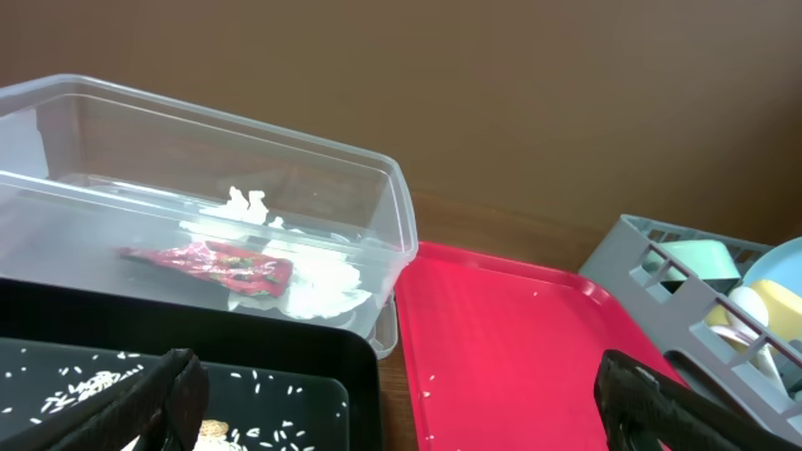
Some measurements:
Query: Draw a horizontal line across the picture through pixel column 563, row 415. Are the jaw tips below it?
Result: No.
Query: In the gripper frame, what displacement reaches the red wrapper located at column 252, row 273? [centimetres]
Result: Shift 10.1 centimetres to the left, 7.7 centimetres down and 16.2 centimetres forward.
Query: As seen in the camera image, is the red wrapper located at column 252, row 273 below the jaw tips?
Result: No.
